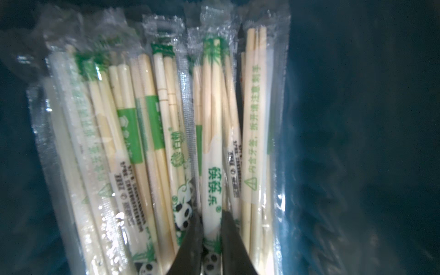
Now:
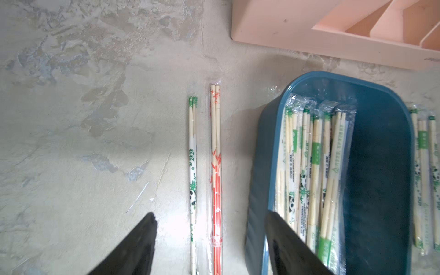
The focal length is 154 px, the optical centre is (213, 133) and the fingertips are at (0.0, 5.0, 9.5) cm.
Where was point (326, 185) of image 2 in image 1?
[238, 212]
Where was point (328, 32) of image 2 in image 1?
out of view
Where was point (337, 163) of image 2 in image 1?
[253, 167]
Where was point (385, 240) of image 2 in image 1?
out of view
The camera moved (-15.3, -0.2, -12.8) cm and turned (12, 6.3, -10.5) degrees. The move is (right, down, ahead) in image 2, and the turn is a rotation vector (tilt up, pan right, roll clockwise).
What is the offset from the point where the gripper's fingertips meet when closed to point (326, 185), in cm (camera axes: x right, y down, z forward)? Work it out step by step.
In image 1: (238, 212)
Lens distortion: small
Without the rotation = (238, 212) rotated by (-12, -6.3, 10.5) degrees = (203, 260)
Parallax in x = 203 - 326 = -123 px
Pixels from centre = 203 - 213 = -10 px
Depth = (focal length * move right - pixels from centre * move ahead) / parallax = (154 * (-15.3) - (-10) * (-12.8)) / (-123) = (-2356.2 - 128) / (-123) = -2484.2 / (-123) = 20.2 cm
Right of the camera ≈ 14.9 cm
Down from the camera ≈ 6.3 cm
From the fingertips = (right, down, depth) - fingertips = (14.9, 6.3, 20.2) - (0.0, 5.0, 9.5) = (14.9, 1.3, 10.7) cm
Would closing now pinch that exact spot? no
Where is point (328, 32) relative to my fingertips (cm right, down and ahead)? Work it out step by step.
In image 1: out of view, so can't triangulate
Estimated depth ≈ 17.4 cm
Right of the camera ≈ 13.0 cm
Down from the camera ≈ -10.8 cm
From the fingertips = (right, down, depth) - fingertips = (13.0, -10.8, 17.4) - (0.0, 5.0, 9.5) = (13.0, -15.8, 7.9) cm
Would closing now pinch that exact spot? no
